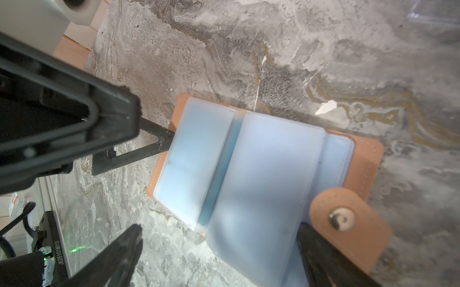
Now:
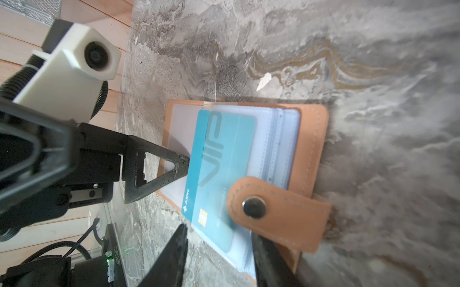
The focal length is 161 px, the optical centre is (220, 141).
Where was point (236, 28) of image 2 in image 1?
[297, 39]
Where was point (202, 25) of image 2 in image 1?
[246, 18]
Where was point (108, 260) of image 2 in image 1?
[46, 259]
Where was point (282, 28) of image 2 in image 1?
[358, 61]
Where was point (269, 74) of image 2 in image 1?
[334, 103]
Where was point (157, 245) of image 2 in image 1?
hidden
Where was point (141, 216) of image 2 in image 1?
[111, 212]
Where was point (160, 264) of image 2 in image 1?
on the gripper
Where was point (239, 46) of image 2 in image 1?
[298, 60]
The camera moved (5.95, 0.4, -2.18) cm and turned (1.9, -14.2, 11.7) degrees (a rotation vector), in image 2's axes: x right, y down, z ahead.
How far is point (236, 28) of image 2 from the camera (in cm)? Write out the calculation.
Match in image 1: (297, 39)
Lens distortion: small, but non-square pixels can throw off triangulation
Estimated depth ~ 13.3 cm
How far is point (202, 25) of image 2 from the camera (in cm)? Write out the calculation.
Match in image 1: (246, 18)
Lens distortion: small, but non-square pixels can throw off triangulation
Estimated depth ~ 17.1 cm
